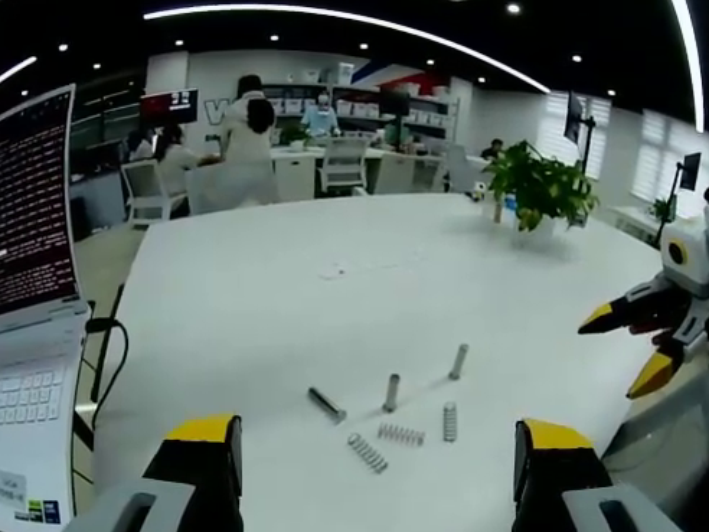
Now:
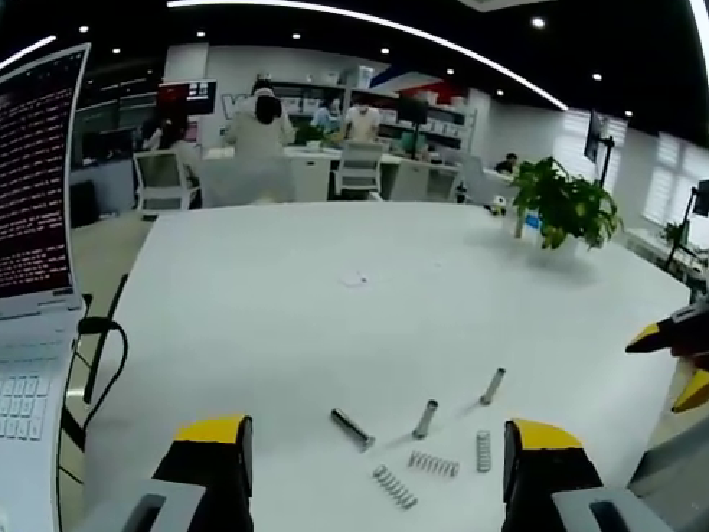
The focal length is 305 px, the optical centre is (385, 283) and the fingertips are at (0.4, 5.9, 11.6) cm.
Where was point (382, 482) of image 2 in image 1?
[355, 449]
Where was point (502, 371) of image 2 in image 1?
[465, 347]
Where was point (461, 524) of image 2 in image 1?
[430, 489]
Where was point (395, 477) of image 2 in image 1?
[368, 444]
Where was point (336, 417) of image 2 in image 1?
[313, 394]
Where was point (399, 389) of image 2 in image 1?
[372, 369]
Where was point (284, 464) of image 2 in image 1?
[267, 437]
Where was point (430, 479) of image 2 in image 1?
[398, 447]
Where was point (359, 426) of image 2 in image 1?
[332, 401]
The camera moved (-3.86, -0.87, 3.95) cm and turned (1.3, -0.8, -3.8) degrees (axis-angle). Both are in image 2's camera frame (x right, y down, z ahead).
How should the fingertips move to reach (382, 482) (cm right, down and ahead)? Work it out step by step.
In image 1: (355, 449)
Lens distortion: too large to triangulate
Depth by eye ≈ 25.3 cm
Right of the camera ≈ -0.3 cm
Down from the camera ≈ 19.4 cm
From the fingertips = (right, down, depth) - fingertips = (-0.3, 19.4, 25.3) - (0.4, 5.9, 11.6) = (-0.7, 13.5, 13.7) cm
If I closed now, would that point be between the fingertips? no
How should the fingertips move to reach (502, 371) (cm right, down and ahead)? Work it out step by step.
In image 1: (465, 347)
Lens distortion: too large to triangulate
Depth by eye ≈ 34.1 cm
Right of the camera ≈ 14.2 cm
Down from the camera ≈ 10.6 cm
From the fingertips = (right, down, depth) - fingertips = (14.2, 10.6, 34.1) - (0.4, 5.9, 11.6) = (13.8, 4.7, 22.5) cm
If I closed now, would that point be between the fingertips? no
